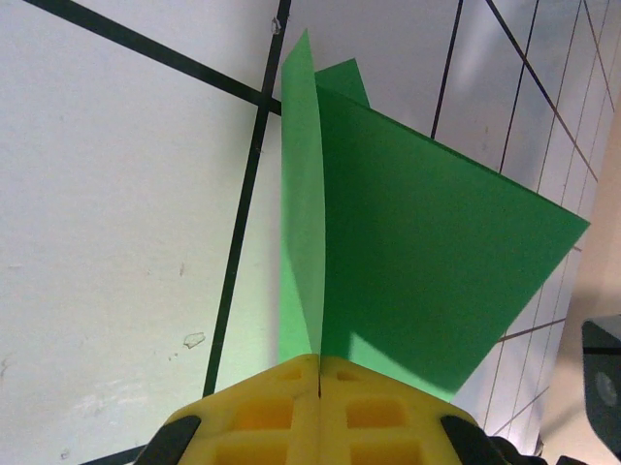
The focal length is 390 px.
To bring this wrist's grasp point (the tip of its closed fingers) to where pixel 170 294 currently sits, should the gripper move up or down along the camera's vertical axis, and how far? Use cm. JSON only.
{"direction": "up", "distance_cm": 1.9}

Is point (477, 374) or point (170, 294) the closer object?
point (170, 294)

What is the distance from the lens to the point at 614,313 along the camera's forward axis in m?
0.565

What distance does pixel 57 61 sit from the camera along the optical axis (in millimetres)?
74

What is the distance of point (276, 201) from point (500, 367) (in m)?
0.314

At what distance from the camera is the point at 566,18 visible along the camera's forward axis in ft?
0.981

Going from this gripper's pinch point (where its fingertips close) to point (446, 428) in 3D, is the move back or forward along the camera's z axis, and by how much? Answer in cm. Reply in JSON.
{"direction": "back", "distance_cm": 3.3}

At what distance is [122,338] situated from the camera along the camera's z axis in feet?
0.302

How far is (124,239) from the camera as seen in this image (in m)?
0.089

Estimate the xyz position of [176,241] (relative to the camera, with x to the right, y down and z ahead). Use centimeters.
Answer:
(-3.4, 0.2, 9.8)

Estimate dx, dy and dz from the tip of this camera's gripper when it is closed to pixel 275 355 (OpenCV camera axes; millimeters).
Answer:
(-13, 7, 38)

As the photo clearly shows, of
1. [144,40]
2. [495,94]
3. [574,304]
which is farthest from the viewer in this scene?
[574,304]

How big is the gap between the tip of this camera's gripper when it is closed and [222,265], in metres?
0.039

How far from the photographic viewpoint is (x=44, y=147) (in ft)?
0.244

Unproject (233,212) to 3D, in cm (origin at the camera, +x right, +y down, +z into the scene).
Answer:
(-2.1, -0.6, 10.9)

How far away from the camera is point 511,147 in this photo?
0.262 m

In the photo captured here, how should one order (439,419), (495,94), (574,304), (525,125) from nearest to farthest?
(439,419) → (495,94) → (525,125) → (574,304)

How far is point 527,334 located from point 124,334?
16.14 inches

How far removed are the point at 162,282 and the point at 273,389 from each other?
42mm

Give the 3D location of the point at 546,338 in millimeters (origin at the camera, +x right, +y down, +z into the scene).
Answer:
(296, 129, 472)

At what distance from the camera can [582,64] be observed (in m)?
0.361

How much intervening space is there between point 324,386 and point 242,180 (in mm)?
61

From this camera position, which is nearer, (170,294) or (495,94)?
(170,294)

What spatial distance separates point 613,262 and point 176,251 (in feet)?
2.248

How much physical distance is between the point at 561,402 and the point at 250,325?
26.36 inches

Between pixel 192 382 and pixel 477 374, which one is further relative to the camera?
pixel 477 374

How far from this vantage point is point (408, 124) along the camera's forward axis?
0.165 m
